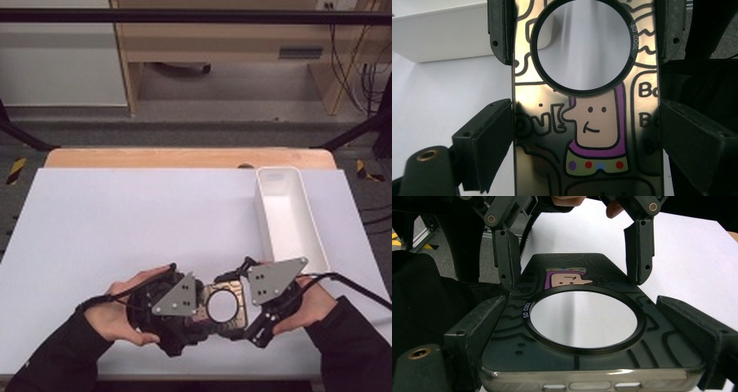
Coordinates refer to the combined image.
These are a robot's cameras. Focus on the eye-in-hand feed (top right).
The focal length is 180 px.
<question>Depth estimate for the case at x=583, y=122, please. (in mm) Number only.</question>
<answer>87</answer>
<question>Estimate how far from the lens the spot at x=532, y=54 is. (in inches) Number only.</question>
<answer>3.6</answer>
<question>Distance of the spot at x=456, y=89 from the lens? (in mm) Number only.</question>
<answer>276</answer>
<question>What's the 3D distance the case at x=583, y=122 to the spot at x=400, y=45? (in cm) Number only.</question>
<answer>33.2</answer>
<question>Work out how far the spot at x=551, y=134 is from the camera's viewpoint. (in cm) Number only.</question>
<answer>8.9</answer>
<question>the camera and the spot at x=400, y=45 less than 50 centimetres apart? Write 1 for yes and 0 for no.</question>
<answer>1</answer>
